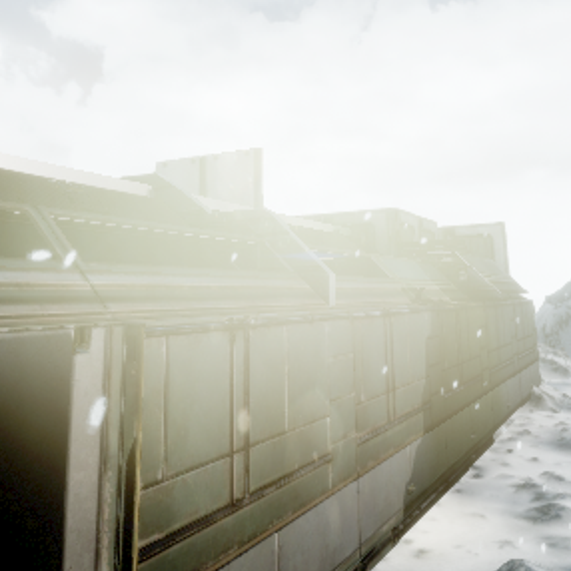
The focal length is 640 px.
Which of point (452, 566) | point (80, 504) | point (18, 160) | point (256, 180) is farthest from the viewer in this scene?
point (256, 180)

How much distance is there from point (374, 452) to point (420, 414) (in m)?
1.84

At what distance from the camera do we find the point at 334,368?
287 inches

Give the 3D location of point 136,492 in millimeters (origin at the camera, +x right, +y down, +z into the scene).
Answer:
(-962, 1310, 4639)

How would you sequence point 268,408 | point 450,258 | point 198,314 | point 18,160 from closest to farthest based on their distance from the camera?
1. point 198,314
2. point 268,408
3. point 18,160
4. point 450,258

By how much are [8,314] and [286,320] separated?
2841mm

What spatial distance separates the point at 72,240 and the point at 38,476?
20.9 ft

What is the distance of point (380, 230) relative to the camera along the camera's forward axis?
599 inches

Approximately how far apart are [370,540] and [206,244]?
4090mm

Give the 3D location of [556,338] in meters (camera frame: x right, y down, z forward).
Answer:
(13.84, 2.52, 32.72)

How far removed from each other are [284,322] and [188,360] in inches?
58.5

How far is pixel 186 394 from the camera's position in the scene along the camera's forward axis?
505 centimetres

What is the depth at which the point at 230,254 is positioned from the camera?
1489 centimetres

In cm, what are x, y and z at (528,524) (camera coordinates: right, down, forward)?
(335, 316, 929)

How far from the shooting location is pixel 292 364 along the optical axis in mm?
6469

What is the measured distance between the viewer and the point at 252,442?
5.83 m

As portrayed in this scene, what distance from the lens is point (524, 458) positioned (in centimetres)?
1280

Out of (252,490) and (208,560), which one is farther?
(252,490)

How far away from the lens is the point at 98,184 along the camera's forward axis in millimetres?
8475

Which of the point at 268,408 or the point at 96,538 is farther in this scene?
the point at 268,408

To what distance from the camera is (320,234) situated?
13.3 metres

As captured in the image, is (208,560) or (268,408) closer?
(208,560)

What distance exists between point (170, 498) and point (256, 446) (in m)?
1.14
